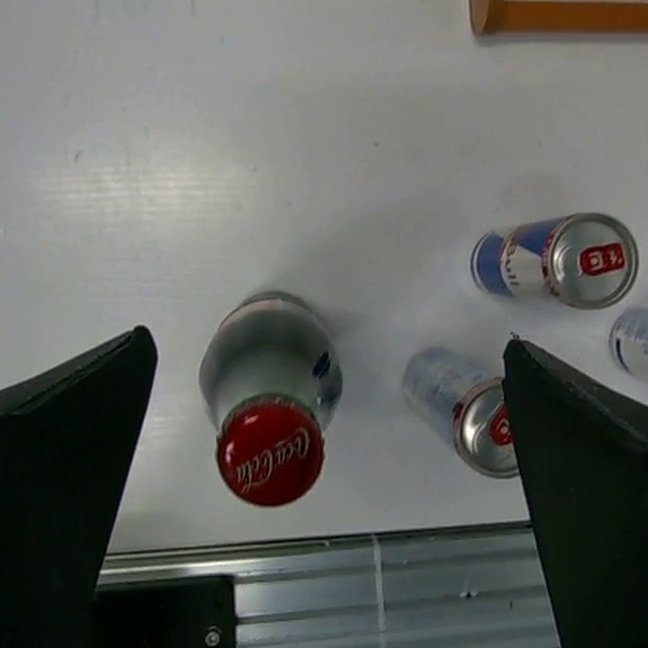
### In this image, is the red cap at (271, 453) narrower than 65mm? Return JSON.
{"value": true}

